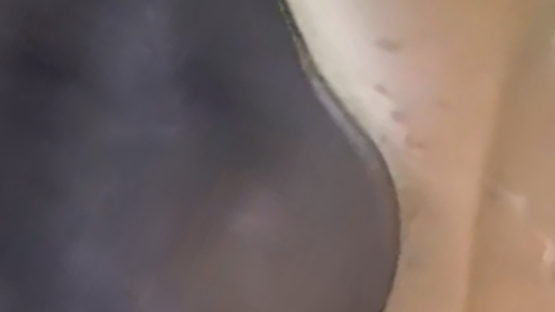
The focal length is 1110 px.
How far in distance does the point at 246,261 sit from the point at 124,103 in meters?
0.127

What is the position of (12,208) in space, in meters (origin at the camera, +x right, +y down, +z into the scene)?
(-0.165, 0.033, 0.680)

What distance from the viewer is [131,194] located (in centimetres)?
68.4

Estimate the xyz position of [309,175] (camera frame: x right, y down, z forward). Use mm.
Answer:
(19, 12, 682)

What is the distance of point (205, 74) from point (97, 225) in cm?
11.9

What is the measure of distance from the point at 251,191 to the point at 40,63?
0.164 metres

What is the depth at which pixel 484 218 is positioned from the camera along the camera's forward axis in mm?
713

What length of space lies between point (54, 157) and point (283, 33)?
17.1 centimetres

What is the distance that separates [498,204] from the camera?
71.5 centimetres

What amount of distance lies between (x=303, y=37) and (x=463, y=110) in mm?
116

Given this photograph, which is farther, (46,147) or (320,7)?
(320,7)

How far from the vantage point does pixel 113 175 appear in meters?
0.685

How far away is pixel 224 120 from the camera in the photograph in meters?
0.694

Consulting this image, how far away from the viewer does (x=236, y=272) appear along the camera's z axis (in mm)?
678

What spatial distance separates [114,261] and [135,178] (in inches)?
2.08

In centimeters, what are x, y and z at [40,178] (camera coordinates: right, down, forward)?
(-14.8, 1.4, 68.5)

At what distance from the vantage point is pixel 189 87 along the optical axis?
27.81 inches

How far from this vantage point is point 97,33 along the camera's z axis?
725 mm

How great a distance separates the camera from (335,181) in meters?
0.679
